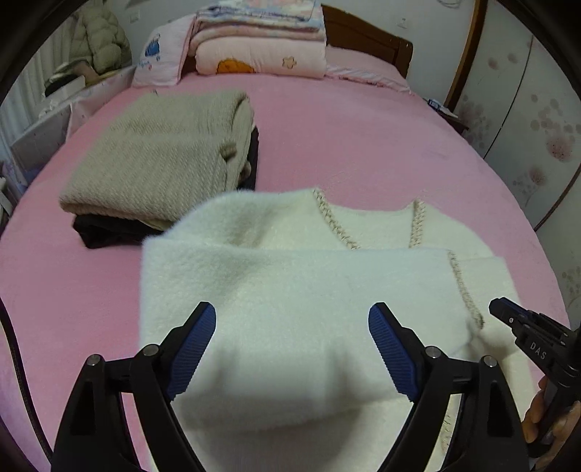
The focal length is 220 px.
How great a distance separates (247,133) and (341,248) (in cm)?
20.5

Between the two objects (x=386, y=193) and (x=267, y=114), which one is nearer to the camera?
(x=386, y=193)

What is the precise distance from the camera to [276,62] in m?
0.760

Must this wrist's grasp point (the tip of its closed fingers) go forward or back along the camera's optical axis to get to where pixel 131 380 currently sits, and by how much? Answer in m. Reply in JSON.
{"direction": "back", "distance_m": 0.082}

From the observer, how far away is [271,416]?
0.145 meters

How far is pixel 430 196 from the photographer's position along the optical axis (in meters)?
0.400

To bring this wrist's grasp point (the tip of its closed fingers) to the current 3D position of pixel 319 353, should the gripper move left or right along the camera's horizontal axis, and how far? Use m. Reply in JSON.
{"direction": "right", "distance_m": 0.027}

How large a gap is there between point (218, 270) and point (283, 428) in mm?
153

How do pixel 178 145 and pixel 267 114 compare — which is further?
pixel 267 114

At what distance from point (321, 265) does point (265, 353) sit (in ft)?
0.370

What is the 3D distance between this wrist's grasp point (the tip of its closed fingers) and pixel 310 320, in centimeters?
8.7

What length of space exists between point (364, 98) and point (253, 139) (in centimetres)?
69.8

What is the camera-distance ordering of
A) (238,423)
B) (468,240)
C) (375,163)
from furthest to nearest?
(375,163)
(468,240)
(238,423)

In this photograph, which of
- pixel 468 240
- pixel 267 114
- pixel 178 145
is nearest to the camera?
pixel 178 145

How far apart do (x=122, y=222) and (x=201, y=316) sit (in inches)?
8.22

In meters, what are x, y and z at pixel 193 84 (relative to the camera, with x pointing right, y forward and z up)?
(-0.401, 0.694, 0.663)

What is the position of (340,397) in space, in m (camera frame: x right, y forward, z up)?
(0.044, 0.161, -0.135)

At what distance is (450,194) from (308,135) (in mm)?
363

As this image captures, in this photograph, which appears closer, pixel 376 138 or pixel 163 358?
pixel 163 358

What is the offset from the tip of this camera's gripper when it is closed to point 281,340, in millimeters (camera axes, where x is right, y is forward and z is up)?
(-7, 60, -51)

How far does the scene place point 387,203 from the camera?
0.364m

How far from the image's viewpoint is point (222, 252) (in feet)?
0.650

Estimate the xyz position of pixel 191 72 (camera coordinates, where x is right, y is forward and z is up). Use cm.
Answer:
(-49.0, 79.7, 85.8)

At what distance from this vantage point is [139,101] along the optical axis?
294 mm

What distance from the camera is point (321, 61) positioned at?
775mm

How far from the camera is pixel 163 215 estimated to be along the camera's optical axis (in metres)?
0.202

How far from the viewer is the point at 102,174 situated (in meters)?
0.192
